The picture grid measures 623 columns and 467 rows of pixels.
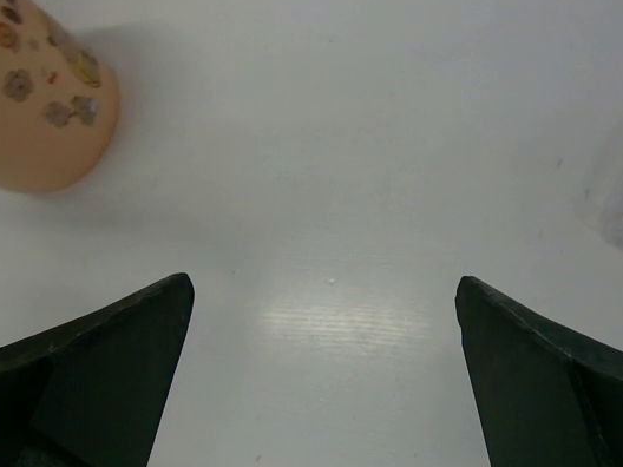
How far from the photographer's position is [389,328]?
0.414 meters

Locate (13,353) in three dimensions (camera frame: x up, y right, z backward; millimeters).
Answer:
(-23, -56, -90)

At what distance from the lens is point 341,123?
1.574ft

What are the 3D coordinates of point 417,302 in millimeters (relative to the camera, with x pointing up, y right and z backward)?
(-62, 95, -410)

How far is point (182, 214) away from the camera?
0.525 m

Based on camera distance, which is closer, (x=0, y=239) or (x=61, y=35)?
(x=61, y=35)

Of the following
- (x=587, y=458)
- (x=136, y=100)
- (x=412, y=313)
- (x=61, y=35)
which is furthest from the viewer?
(x=136, y=100)

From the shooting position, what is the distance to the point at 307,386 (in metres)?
0.429

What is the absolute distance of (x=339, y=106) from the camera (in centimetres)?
48.6

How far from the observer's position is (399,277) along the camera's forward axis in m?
0.421

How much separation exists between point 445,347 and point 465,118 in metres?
0.214

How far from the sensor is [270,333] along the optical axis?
45.4 centimetres

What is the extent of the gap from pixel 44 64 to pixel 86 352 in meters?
0.496

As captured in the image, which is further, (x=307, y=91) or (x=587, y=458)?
(x=307, y=91)

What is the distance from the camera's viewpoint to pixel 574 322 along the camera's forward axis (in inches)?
14.21

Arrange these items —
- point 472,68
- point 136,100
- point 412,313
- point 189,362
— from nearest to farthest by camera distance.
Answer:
point 412,313, point 472,68, point 189,362, point 136,100

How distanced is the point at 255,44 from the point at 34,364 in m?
0.527

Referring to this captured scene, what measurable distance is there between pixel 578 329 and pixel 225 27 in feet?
1.659

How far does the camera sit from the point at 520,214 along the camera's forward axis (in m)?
0.395

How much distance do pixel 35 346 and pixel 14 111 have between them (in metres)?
0.473

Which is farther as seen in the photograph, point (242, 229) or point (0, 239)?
point (0, 239)

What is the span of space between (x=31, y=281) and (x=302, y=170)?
369 mm

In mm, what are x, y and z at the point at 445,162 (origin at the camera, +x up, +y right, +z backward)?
(67, 127, -430)
